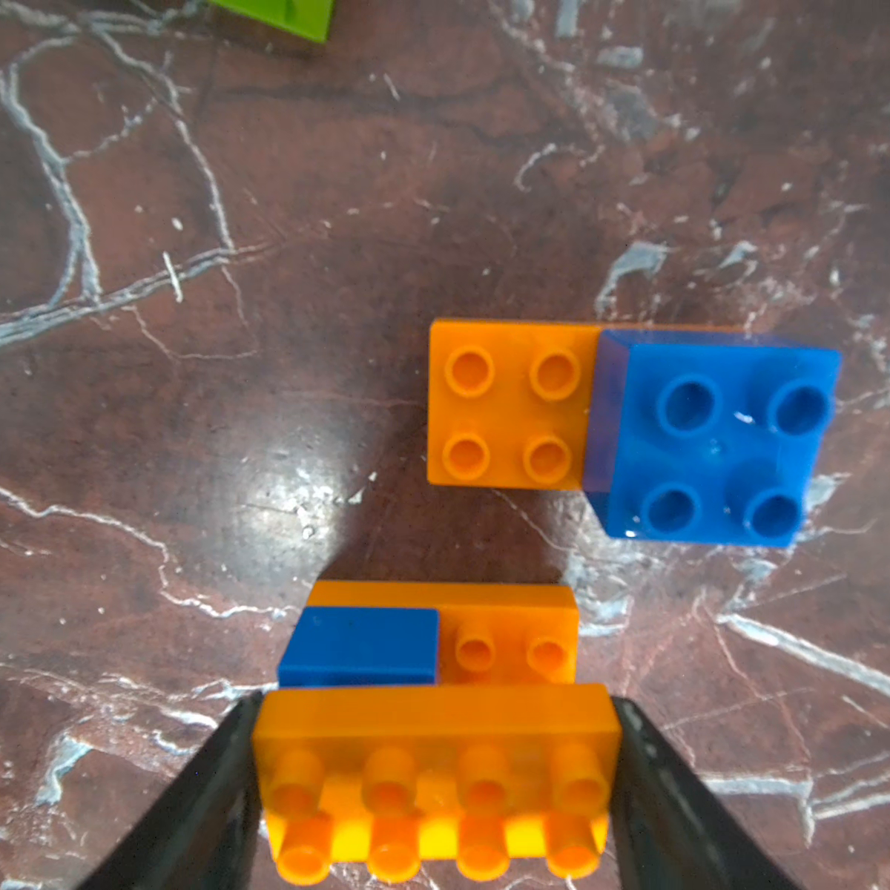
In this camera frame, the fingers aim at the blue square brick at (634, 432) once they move up.
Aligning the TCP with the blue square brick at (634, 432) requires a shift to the right.
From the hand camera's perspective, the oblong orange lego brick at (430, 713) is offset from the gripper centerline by 1.0 cm up.
